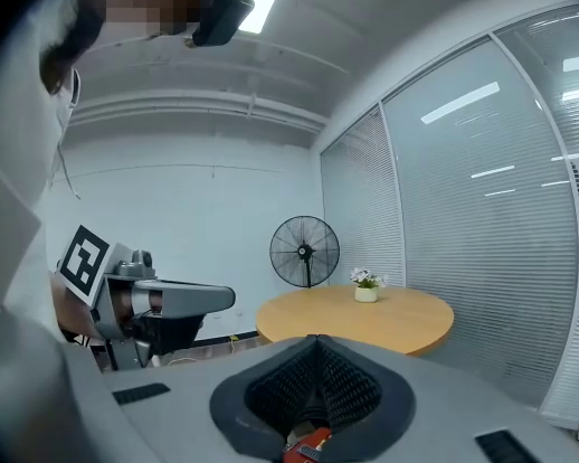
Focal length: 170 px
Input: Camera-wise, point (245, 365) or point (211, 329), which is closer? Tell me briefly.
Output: Should be point (245, 365).
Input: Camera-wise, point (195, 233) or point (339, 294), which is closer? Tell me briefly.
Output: Should be point (339, 294).
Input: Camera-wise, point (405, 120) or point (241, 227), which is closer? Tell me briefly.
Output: Should be point (405, 120).
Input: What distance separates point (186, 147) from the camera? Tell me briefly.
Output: Roughly 1.96 m from the viewpoint.
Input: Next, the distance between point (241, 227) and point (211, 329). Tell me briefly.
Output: Straight line: 1.28 m.
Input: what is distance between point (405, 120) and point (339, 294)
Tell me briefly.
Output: roughly 1.44 m
